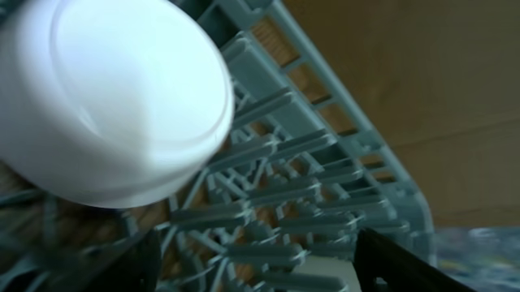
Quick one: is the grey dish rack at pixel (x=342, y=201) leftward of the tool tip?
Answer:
no
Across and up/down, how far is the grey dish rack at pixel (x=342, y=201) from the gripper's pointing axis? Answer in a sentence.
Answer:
Move the gripper 4.1 inches to the right and 5.2 inches down.
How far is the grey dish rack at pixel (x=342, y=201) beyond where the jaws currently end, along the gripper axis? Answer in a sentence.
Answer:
The forward distance from the fingertips along the tool axis to the grey dish rack at pixel (x=342, y=201) is 7.9 inches.
